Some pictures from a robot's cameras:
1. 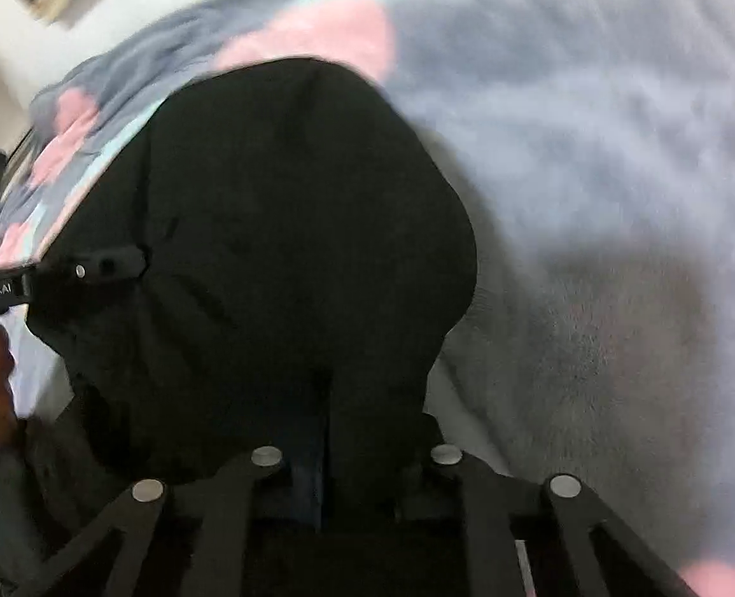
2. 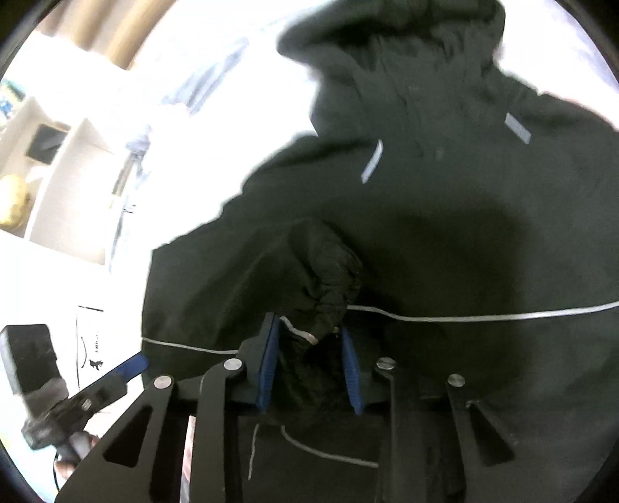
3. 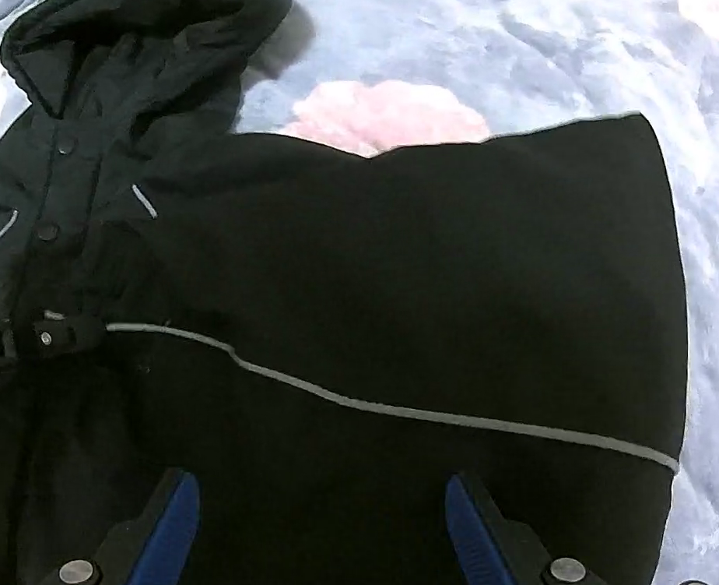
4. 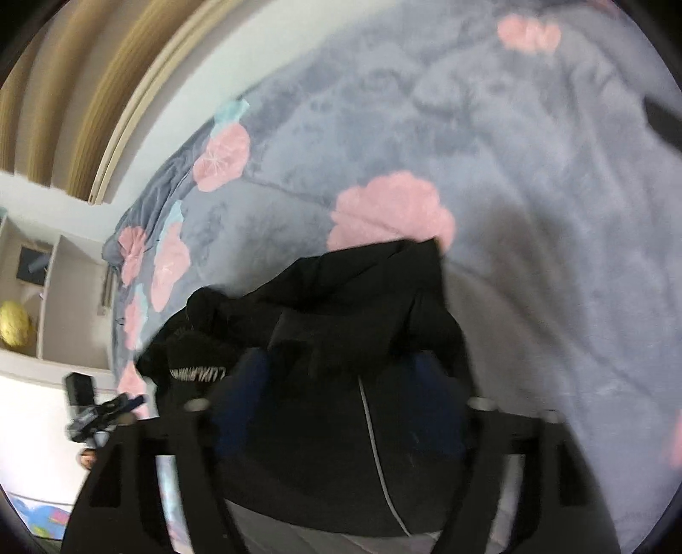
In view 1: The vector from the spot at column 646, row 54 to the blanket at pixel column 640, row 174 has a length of 102 millimetres.
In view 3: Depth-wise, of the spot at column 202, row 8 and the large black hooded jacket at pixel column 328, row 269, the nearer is the large black hooded jacket at pixel column 328, row 269.
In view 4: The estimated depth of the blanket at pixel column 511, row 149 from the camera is 214 millimetres.
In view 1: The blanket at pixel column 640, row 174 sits 164 millimetres from the camera.
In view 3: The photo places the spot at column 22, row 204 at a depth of 277 millimetres.
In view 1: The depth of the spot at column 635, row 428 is 130 millimetres.
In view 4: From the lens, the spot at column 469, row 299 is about 227 millimetres away.
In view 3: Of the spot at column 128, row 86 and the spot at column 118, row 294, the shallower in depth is the spot at column 118, row 294.
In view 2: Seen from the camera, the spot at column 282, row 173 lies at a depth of 219 millimetres.
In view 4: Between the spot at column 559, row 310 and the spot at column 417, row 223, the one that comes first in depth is the spot at column 559, row 310.
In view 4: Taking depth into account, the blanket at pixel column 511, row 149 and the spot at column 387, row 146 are 159 millimetres apart.
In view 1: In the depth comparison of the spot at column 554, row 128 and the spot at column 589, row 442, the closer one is the spot at column 589, row 442.
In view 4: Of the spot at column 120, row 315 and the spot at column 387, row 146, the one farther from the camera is the spot at column 120, row 315.
